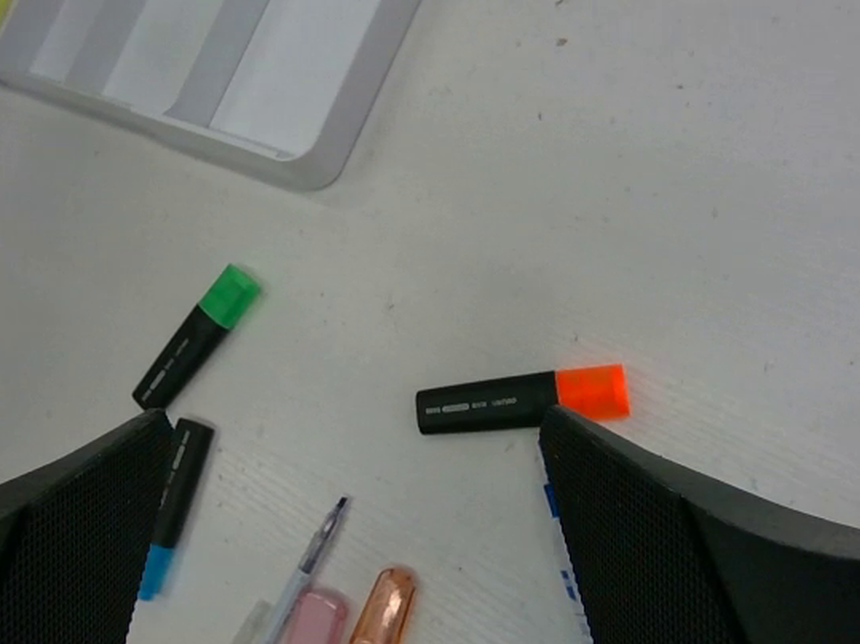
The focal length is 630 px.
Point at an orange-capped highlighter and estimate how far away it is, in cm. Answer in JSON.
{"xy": [485, 405], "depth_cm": 31.9}
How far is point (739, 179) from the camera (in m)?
0.315
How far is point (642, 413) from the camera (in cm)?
30.9
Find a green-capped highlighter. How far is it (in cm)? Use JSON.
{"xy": [192, 341], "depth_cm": 38.0}
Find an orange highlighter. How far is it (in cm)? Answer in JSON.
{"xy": [522, 400], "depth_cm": 31.3}
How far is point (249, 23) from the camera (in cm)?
41.9
